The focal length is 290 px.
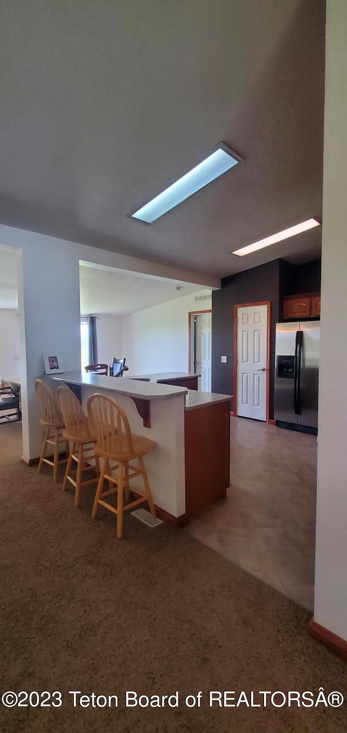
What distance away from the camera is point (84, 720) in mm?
968

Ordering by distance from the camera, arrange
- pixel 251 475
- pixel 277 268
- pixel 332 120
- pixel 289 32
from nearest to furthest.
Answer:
pixel 332 120 → pixel 289 32 → pixel 251 475 → pixel 277 268

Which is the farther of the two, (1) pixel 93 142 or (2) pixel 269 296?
(2) pixel 269 296

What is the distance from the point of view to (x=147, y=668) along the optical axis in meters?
1.12

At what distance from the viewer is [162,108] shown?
1656mm

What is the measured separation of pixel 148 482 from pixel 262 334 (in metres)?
3.49

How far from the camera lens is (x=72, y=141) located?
1.82m

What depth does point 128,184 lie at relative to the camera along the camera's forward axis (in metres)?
2.28

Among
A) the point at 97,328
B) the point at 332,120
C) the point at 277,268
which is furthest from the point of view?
the point at 97,328

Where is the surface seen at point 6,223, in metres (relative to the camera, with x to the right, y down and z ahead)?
(-1.57, -1.34, 2.69)

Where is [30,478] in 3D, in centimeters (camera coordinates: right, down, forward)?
(-139, 109, 279)

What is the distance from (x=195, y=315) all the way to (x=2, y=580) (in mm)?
5676

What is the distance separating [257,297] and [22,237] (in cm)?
359

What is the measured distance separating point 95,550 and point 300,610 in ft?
3.85

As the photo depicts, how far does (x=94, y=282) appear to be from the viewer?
197 inches

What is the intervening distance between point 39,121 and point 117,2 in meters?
0.74

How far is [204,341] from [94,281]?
271 cm

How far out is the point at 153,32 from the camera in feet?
4.23

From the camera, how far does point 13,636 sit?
1.26 m

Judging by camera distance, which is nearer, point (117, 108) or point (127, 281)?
point (117, 108)

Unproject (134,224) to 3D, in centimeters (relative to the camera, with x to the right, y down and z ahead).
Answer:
(-40, -148, 298)

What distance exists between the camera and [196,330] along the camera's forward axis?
259 inches

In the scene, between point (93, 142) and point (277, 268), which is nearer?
point (93, 142)
